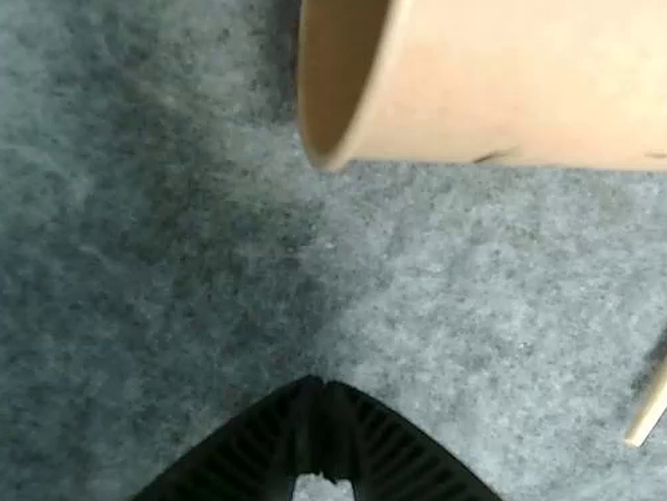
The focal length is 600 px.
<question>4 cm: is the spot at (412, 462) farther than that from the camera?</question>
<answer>Yes</answer>
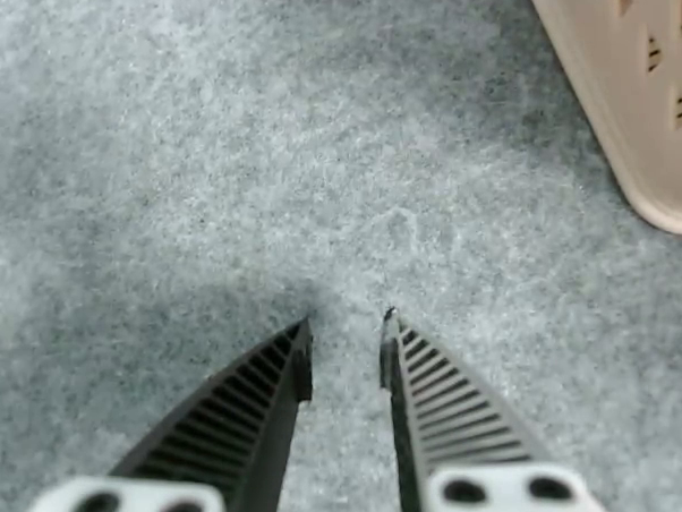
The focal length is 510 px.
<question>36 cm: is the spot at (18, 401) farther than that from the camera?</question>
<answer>No</answer>
